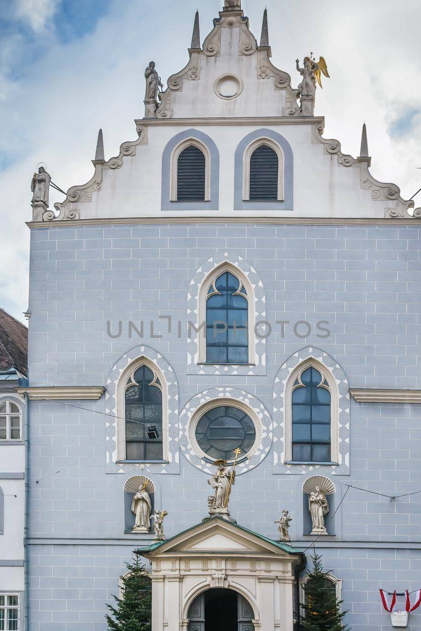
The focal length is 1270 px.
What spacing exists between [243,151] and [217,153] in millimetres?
711

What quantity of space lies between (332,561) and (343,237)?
8432mm

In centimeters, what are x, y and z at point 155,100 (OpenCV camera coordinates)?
(-149, -586, 3466)

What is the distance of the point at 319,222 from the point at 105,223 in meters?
5.70

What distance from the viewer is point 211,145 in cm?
3426

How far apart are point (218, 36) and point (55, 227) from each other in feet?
22.9

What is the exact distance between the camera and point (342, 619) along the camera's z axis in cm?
3150

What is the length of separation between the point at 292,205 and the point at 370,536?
891 centimetres

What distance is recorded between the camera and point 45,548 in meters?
32.5

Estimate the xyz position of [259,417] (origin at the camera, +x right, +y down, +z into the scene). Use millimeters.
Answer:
(1264, 2654, 32847)

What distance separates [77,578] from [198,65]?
14.1 m

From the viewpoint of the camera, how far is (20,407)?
110 feet

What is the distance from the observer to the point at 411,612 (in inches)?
1252

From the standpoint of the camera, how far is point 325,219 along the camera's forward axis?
33.5 m

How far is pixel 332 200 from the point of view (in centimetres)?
3376

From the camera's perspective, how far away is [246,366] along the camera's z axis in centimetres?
3305

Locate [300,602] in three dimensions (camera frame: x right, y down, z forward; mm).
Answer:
(2249, 7164, 31614)

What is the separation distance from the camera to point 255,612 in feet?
95.8
